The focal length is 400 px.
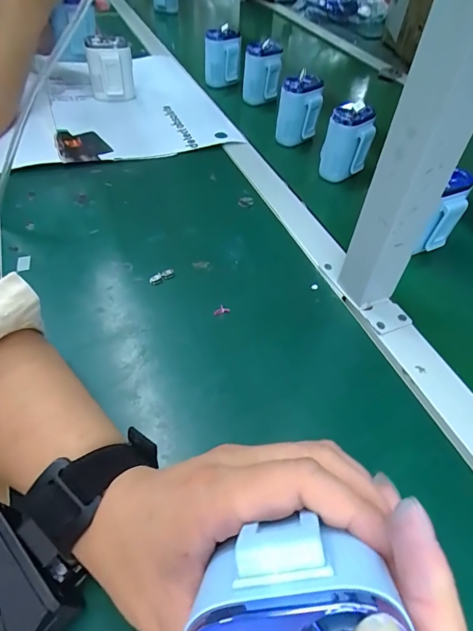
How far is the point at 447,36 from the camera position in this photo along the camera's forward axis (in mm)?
222

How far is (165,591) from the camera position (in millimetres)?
147

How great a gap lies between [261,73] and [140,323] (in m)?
0.508

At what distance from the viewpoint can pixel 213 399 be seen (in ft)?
1.020

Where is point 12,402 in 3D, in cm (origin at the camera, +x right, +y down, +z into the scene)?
(-12.4, 4.8, 21.9)

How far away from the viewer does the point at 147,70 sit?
755 mm

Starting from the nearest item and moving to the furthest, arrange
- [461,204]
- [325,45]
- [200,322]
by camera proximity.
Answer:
[200,322]
[461,204]
[325,45]

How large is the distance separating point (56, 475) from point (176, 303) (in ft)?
0.648

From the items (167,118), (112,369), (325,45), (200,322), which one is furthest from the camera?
(325,45)

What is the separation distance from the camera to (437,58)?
0.232 meters

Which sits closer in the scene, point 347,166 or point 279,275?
point 279,275

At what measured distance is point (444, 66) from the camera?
0.755 feet

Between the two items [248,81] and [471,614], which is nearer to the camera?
[471,614]

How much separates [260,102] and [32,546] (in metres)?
0.709

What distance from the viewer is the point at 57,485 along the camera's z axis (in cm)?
18.8

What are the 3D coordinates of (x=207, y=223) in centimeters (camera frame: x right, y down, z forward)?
(-3.3, -10.6, 45.7)

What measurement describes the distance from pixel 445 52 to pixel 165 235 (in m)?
0.290

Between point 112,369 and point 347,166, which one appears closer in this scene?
point 112,369

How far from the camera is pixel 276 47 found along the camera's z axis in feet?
1.989

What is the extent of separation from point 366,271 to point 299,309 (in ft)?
0.223

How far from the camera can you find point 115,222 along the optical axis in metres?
0.443

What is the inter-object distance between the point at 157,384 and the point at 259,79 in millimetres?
566

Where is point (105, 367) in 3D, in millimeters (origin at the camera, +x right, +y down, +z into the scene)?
(-105, 42, 316)
